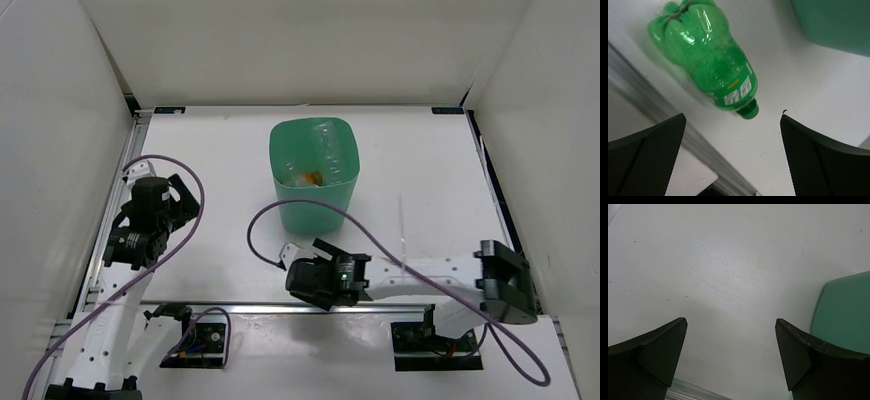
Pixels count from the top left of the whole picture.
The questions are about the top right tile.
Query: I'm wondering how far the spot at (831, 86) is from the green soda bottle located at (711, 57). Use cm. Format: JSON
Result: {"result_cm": 27.7}
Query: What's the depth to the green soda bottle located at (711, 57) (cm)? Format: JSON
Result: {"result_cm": 13.2}
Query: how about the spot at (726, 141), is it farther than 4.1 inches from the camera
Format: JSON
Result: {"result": true}
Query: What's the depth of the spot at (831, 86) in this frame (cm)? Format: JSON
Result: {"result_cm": 31.6}
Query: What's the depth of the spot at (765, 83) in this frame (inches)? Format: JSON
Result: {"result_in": 9.4}
